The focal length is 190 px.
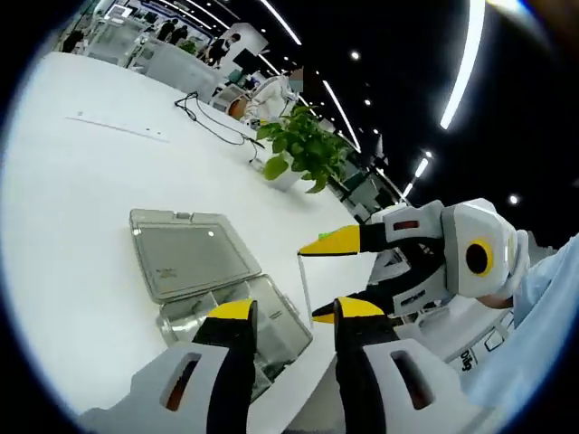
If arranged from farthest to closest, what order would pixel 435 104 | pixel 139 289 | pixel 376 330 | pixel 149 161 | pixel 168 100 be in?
pixel 435 104 > pixel 168 100 > pixel 149 161 > pixel 139 289 > pixel 376 330

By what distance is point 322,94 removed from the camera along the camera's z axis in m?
4.767

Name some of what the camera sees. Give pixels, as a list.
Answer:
- short clear divider (304, 276)

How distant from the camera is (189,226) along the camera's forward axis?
24.3cm

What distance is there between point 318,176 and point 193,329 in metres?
0.614

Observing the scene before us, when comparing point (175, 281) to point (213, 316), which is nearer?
point (213, 316)

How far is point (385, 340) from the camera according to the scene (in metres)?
0.063

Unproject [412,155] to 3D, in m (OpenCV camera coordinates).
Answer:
(3.135, -1.622, 4.199)

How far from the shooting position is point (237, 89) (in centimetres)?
236.4

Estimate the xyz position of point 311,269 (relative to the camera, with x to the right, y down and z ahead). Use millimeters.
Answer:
(45, 139, 477)

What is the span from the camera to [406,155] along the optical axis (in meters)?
4.396

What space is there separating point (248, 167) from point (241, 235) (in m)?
0.366

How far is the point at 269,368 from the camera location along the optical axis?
0.158 m

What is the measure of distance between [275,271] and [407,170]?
18.524 ft

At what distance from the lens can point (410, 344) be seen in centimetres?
5.4

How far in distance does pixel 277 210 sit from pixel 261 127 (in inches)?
11.35

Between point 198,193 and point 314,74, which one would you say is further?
point 314,74

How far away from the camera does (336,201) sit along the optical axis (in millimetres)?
1733
